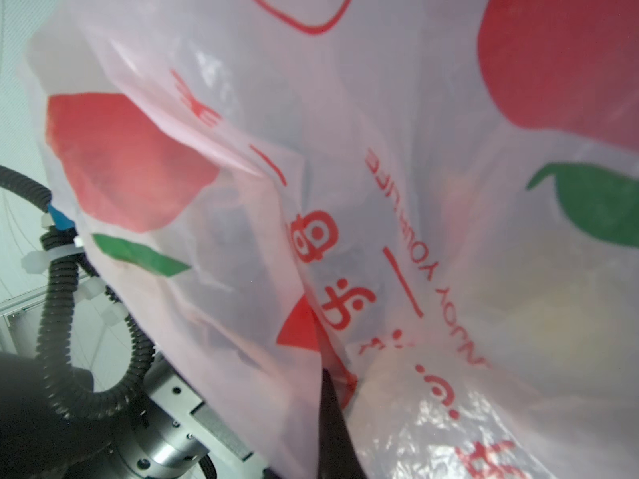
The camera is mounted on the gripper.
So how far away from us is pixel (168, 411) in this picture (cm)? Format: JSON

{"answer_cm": 13.3}

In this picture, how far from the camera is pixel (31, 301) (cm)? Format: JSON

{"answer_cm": 62.8}

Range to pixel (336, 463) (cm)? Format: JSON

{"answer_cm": 6.0}

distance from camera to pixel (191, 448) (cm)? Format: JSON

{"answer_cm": 15.1}

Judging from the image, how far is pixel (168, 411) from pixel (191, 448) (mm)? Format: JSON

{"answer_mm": 35}

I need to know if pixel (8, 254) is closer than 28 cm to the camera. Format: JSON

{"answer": false}

